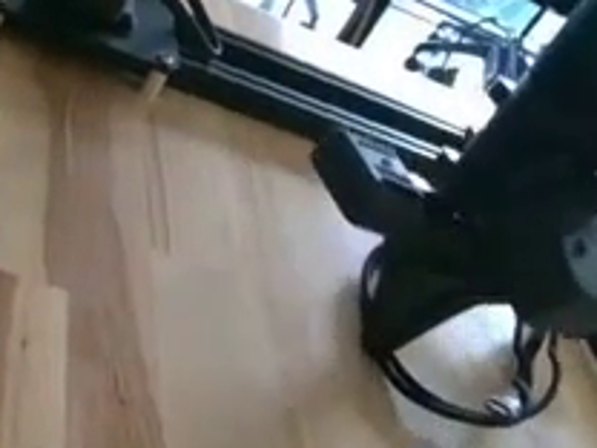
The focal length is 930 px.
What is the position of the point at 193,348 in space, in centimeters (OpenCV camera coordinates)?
(-5.0, 5.9, 43.3)

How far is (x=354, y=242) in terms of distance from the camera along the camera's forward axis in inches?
23.03

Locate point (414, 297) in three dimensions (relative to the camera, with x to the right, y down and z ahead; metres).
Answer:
(0.056, 0.037, 0.473)

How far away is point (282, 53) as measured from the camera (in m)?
0.698

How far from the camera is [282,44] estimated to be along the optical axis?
723 millimetres

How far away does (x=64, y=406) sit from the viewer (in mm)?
363

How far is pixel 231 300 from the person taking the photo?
47.5 centimetres

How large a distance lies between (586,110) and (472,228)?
0.070m

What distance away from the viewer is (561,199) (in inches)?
16.80

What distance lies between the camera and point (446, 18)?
348.6 cm

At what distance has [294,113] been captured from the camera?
2.133 ft

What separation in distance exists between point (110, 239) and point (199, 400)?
0.339ft

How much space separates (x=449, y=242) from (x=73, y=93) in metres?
0.242

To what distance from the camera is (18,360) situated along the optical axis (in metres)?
0.368

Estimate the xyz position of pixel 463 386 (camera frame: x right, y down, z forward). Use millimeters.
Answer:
(89, 91, 525)
